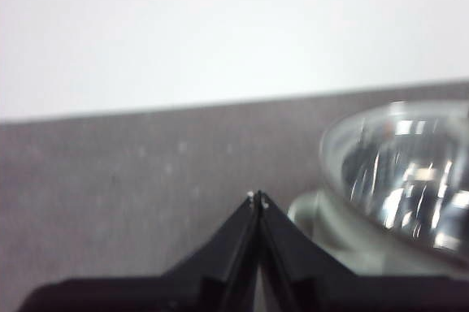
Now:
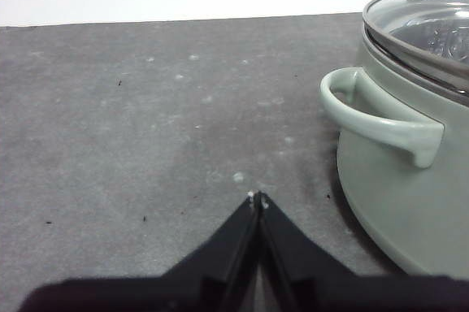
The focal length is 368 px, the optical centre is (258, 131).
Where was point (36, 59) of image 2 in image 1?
[34, 157]
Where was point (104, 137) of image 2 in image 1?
[100, 239]
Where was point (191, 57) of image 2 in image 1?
[180, 148]
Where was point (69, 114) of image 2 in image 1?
[66, 216]
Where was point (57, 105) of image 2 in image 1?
[55, 206]
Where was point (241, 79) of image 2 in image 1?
[226, 168]
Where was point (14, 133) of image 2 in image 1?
[15, 239]
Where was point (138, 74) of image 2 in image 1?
[131, 168]
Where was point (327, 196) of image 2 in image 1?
hidden
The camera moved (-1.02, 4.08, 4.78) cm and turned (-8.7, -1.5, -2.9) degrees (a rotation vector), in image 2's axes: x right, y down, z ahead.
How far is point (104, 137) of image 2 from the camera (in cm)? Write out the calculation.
Same point in image 1: (100, 239)
Lens distortion: small
Corrected for the turn = (100, 239) rotated by (8.7, 1.5, 2.9) degrees = (112, 172)
Shift in y = 172 − 137 = 35 px
Pixels from centre = 172 − 131 = 41 px
Depth = (focal length × move down − pixels from centre × move ahead) / shift = (368 × 4.08 − 41 × 4.78) / 35 = (1501.44 − 195.98) / 35 = 1305.46 / 35 = 37.3 cm
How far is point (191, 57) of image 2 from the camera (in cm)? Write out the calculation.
Same point in image 1: (180, 148)
Lens distortion: small
Corrected for the turn = (180, 148) rotated by (8.7, 1.5, 2.9) degrees = (190, 88)
Shift in y = 88 − 57 = 31 px
Pixels from centre = 88 − 131 = -43 px
Depth = (focal length × move down − pixels from centre × move ahead) / shift = (368 × 4.08 − (-43) × 4.78) / 31 = (1501.44 − (-205.54)) / 31 = 1706.98 / 31 = 55.1 cm
